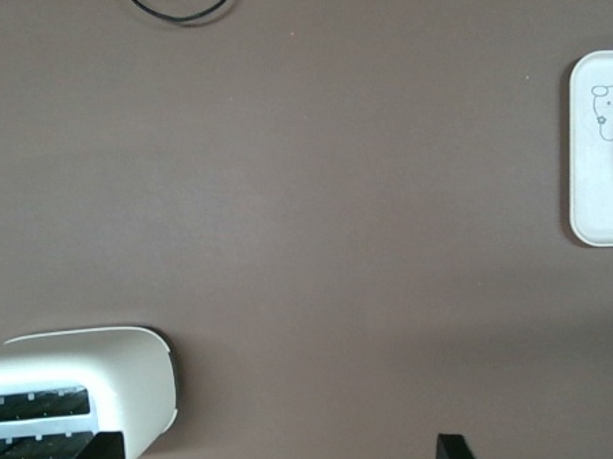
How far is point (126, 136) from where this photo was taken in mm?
647

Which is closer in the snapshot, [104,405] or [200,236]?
[104,405]

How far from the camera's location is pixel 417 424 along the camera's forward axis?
2.026ft

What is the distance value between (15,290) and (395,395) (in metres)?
0.485

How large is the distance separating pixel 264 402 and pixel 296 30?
44.5 cm

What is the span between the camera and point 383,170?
2.055 feet

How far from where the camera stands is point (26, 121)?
0.655m

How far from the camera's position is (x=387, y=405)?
0.620m

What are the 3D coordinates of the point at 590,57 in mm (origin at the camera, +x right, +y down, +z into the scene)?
(325, -196, 610)

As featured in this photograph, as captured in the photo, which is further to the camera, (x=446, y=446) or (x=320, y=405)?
(x=320, y=405)

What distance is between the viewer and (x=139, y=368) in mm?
552

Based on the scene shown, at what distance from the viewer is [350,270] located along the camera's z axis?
2.055 feet

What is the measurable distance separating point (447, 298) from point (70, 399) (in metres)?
0.426

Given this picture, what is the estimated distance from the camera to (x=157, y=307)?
2.100 feet

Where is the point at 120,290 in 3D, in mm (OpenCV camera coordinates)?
(-227, 76, 643)

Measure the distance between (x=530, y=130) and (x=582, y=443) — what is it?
37.6 cm

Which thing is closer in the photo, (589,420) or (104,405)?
(104,405)
